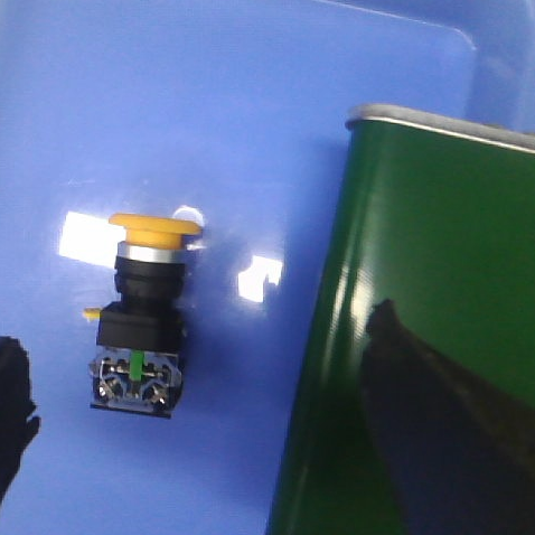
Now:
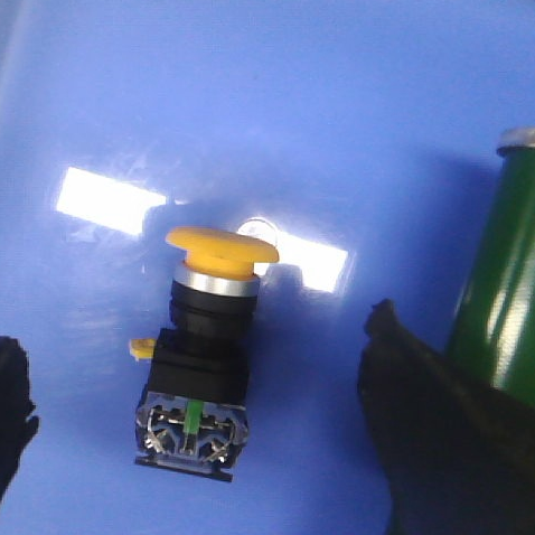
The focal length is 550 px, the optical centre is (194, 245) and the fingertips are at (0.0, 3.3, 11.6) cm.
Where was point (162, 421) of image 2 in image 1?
[112, 372]
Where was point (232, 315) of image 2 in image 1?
[163, 277]
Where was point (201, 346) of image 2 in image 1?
[139, 305]
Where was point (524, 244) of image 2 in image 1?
[364, 197]
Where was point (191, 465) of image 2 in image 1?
[137, 406]
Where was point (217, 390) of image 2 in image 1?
[154, 341]
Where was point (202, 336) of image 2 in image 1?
[139, 297]
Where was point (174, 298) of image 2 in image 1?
[117, 270]
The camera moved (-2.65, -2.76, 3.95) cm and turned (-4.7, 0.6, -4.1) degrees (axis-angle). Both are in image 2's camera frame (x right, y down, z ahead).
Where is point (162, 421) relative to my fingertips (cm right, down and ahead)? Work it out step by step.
Same point in image 1: (112, 372)
Lens distortion: small
Corrected for the turn = (112, 372) rotated by (4.7, -0.6, 4.1) degrees = (100, 319)
Shift in y = 319 - 421 = -102 px
Pixels from centre = 319 - 245 = 74 px
Depth = (focal length × move down - pixels from centre × move ahead) / shift = (550 × (-2.76) - 74 × 3.95) / (-102) = (-1518 - 292.3) / (-102) = -1810.3 / (-102) = 17.7 cm
Right of the camera = (x - centre x) × depth / focal length = (162 - 194) × 17.7 / 550 = -1.0 cm
Down from the camera = (y - centre y) × depth / focal length = (421 - 245) × 17.7 / 550 = 5.7 cm
From the fingertips = (right, down, depth) - fingertips = (-1.0, 5.7, 17.7) - (0.0, 3.3, 11.6) = (-1.0, 2.4, 6.1) cm
If I closed now, would that point be between the fingertips? no
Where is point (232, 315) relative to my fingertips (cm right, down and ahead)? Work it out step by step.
Same point in image 1: (163, 277)
Lens distortion: small
Corrected for the turn = (163, 277) rotated by (4.7, -0.6, 4.1) degrees = (157, 229)
Shift in y = 229 - 315 = -86 px
Pixels from centre = 229 - 245 = -16 px
Depth = (focal length × move down - pixels from centre × move ahead) / shift = (550 × (-2.76) - (-16) × 3.95) / (-86) = (-1518 - (-63.2)) / (-86) = -1454.8 / (-86) = 16.9 cm
Right of the camera = (x - centre x) × depth / focal length = (232 - 194) × 16.9 / 550 = 1.2 cm
Down from the camera = (y - centre y) × depth / focal length = (315 - 245) × 16.9 / 550 = 2.2 cm
From the fingertips = (right, down, depth) - fingertips = (1.2, 2.2, 16.9) - (0.0, 3.3, 11.6) = (1.2, -1.1, 5.3) cm
If I closed now, would that point be between the fingertips? no
